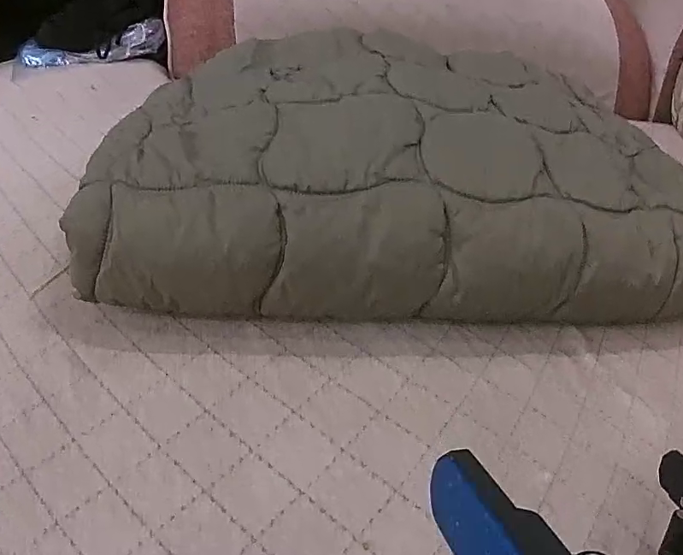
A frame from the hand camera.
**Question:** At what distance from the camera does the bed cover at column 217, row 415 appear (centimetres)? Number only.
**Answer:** 25.8

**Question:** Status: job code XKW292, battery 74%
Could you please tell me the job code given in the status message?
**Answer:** XKW292

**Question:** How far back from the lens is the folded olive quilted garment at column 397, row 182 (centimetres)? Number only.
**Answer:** 29.6

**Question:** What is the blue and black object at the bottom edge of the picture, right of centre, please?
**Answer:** It appears to be a finger of the gripper.

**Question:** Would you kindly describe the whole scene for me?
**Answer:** A greyish-green quilted item lies on a pale surface with a stitched diamond pattern, which looks like a bed. Behind it is something pale with reddish-brown edging, and a dark item and some clear bluish plastic are at the top left. Blue and black gripper parts show at the lower right.

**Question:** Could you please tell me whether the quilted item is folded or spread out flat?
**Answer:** It is folded.

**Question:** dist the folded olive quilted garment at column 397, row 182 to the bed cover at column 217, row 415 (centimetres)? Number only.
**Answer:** 16.1

